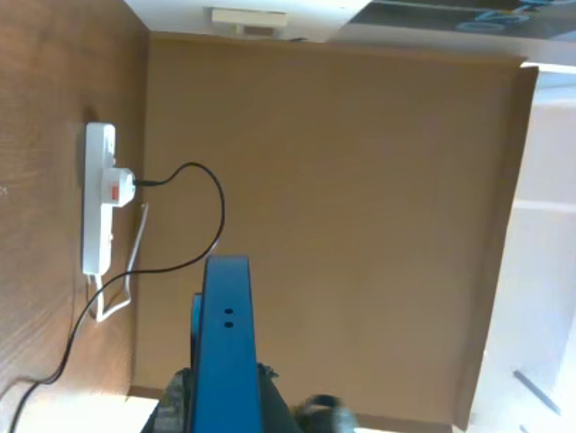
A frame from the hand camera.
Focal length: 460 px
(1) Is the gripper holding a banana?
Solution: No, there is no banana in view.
(2) By how much does the camera's distance to pixel <548, 191> exceed its distance to pixel <46, 87>? A rough figure will do.
Solution: around 190 cm
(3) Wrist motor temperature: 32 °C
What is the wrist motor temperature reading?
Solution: 32 °C
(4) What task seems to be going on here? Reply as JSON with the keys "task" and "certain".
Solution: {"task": "moving the gripper over a large brown surface, with no clear target", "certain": false}
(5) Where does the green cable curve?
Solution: No green cable; the curving one is black.
